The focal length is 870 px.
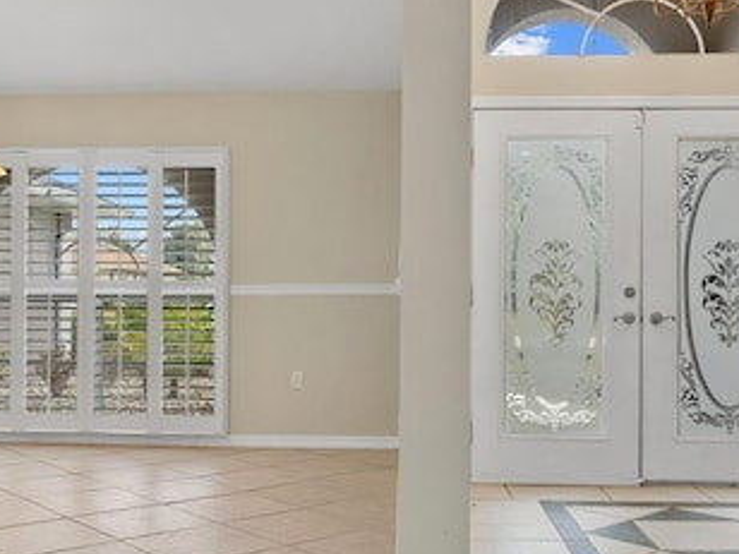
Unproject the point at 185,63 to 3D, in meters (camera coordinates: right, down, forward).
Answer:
(-1.17, -1.36, 5.48)

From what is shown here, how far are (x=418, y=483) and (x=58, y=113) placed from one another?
423 cm

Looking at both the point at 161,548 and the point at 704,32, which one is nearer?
the point at 161,548

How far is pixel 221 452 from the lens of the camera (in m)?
5.60

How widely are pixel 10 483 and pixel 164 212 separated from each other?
2.04m

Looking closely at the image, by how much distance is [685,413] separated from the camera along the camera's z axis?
15.8 ft

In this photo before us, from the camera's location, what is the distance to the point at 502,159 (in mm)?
4849

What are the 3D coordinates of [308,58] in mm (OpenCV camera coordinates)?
(-387, -1369, 5419)

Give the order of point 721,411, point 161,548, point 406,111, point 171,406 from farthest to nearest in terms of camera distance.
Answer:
1. point 171,406
2. point 721,411
3. point 161,548
4. point 406,111

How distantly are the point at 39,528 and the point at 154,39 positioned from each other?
294 cm

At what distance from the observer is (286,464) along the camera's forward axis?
17.1 feet

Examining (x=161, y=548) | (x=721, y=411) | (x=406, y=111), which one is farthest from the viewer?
(x=721, y=411)

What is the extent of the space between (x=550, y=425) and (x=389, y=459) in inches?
43.4

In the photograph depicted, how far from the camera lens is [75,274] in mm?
5794

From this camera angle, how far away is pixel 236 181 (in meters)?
5.81

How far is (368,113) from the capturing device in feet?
19.1

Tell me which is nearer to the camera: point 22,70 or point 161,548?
point 161,548

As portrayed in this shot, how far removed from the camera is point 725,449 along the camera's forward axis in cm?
481

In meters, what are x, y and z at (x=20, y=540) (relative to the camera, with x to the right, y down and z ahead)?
(-1.41, 1.06, 3.47)

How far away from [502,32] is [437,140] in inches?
94.0

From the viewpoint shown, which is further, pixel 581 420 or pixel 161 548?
pixel 581 420

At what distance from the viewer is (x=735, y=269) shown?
4844mm

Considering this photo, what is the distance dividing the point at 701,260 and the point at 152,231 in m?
3.43
